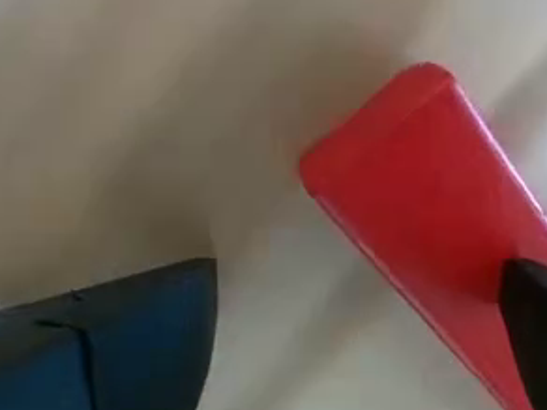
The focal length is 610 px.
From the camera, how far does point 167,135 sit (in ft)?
0.329

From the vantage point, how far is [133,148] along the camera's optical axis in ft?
0.329

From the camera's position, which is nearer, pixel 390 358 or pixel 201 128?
pixel 201 128

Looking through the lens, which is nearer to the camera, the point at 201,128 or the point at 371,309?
the point at 201,128

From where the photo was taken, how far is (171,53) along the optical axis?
0.312 feet

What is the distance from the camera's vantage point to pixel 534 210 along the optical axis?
0.102 metres

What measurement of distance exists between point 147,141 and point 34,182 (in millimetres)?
19

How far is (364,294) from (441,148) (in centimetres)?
3.8

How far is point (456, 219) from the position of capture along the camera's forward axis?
3.92 inches

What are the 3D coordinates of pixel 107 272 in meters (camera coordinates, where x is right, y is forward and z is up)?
(-0.029, 0.109, -0.012)

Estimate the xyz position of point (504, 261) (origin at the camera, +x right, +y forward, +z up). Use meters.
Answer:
(0.040, 0.104, -0.010)

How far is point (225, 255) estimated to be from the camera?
0.365 feet

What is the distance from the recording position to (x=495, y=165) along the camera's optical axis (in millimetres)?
97

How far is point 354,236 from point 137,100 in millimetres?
41

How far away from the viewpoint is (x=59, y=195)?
102 mm

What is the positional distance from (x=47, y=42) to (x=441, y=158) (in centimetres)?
6.3

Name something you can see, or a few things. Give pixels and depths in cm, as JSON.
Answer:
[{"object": "red bar", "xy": [441, 223], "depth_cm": 9.9}]
